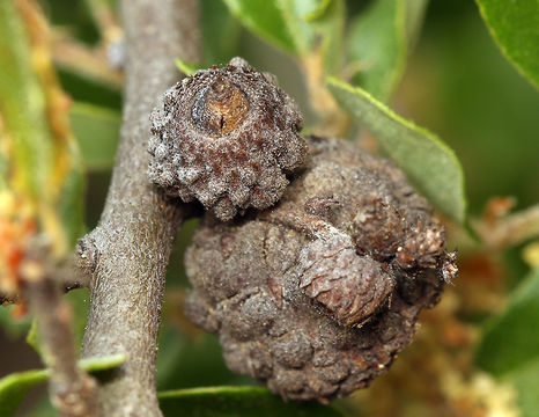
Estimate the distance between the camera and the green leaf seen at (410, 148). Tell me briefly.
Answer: Somewhere near 99 millimeters.
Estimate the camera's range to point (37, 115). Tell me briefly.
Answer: Somewhere near 69 millimeters.
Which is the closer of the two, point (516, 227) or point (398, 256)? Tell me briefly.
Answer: The nearer one is point (398, 256).
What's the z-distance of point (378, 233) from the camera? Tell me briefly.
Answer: That's 85 millimeters.
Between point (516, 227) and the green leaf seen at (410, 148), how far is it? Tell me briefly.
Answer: 25 millimeters
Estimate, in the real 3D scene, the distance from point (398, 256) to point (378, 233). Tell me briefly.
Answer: I get 2 millimeters.
